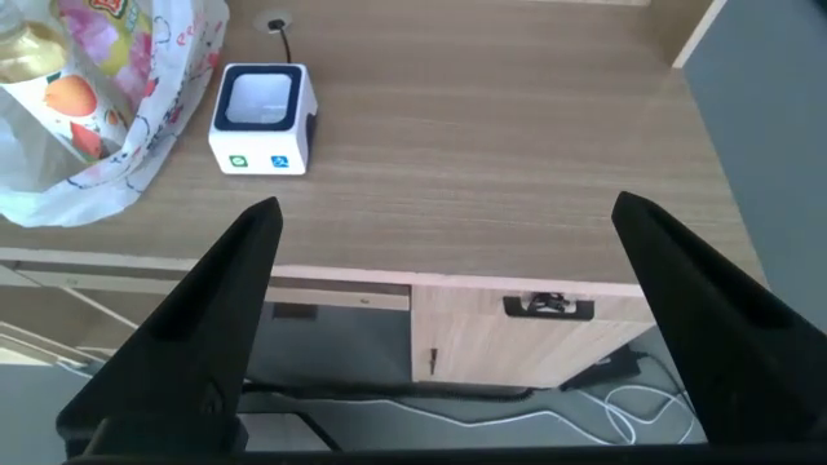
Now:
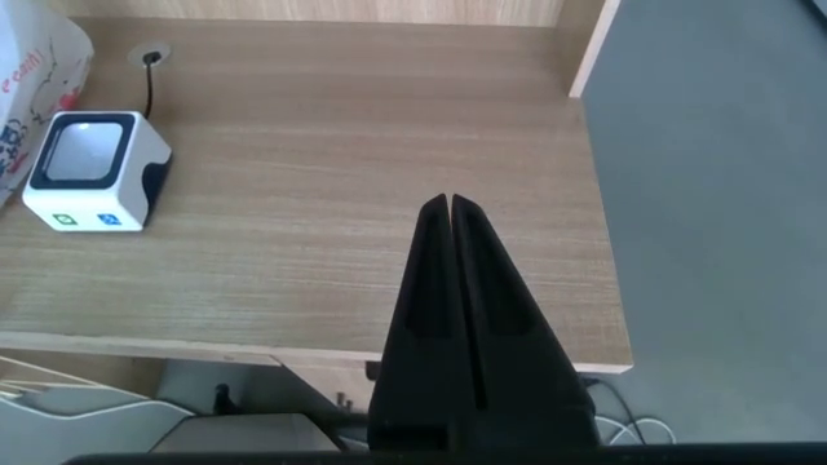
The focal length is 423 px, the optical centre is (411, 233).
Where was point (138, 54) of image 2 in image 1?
[263, 21]
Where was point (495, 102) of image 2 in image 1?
[604, 71]
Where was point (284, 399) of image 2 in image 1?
[346, 370]
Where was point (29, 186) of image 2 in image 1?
[213, 128]
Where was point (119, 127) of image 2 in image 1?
[287, 77]
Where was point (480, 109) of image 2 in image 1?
[591, 76]
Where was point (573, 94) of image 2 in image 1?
[676, 66]
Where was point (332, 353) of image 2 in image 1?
[495, 281]
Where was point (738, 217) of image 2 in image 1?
[770, 204]
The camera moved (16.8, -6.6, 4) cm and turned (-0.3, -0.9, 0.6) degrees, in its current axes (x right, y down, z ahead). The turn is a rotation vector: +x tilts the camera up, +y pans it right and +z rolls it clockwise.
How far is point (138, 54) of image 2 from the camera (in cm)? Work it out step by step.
Same point in image 1: (263, 21)
Lens distortion: small
Corrected for the turn = (263, 21) rotated by (0.3, 0.9, -0.6) degrees = (268, 21)
Parallax in x = 268 - 138 = 130 px
Pixels from centre = 268 - 411 = -143 px
Depth = (focal length * move right - pixels from centre * move ahead) / parallax = (423 * 16.8 - (-143) * 4) / 130 = (7106.4 - (-572)) / 130 = 7678.4 / 130 = 59.1 cm
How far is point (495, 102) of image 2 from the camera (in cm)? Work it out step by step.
Same point in image 1: (604, 71)
Lens distortion: small
Corrected for the turn = (604, 71) rotated by (0.3, 0.9, -0.6) degrees = (611, 65)
Parallax in x = 611 - 495 = 116 px
Pixels from centre = 611 - 411 = 200 px
Depth = (focal length * move right - pixels from centre * move ahead) / parallax = (423 * 16.8 - 200 * 4) / 116 = (7106.4 - 800) / 116 = 6306.4 / 116 = 54.4 cm
